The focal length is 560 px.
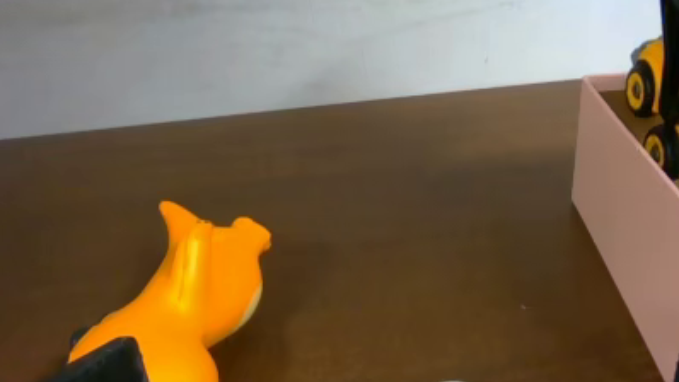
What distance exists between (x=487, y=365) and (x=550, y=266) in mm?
94

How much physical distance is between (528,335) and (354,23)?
385mm

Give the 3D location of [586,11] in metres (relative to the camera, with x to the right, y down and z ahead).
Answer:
(0.267, -0.195, 0.561)

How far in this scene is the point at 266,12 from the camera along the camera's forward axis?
577 mm

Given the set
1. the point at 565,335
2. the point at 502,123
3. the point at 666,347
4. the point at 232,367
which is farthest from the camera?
the point at 502,123

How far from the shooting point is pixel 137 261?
1.402 ft

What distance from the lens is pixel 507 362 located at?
29.7cm

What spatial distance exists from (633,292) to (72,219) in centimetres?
43.3

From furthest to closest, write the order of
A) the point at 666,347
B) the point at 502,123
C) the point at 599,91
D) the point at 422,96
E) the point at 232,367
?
the point at 422,96
the point at 502,123
the point at 599,91
the point at 232,367
the point at 666,347

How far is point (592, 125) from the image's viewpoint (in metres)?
0.349

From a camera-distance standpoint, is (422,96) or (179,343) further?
(422,96)

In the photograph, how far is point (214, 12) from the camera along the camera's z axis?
0.579m

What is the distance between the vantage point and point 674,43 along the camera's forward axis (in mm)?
260

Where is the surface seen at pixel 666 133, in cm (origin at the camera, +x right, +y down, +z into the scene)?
(18.1, -3.1, 28.3)

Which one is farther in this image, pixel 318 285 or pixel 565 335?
pixel 318 285

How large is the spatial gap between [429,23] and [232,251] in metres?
0.363

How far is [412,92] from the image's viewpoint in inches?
24.25

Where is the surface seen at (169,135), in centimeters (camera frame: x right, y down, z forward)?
(-17.4, -5.9, 60.8)

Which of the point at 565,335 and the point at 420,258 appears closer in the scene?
the point at 565,335

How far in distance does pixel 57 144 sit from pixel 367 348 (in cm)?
45.6

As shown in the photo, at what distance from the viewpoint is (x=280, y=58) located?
23.66 inches

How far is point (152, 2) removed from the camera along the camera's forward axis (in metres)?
0.576

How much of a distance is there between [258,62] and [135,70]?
5.04 inches
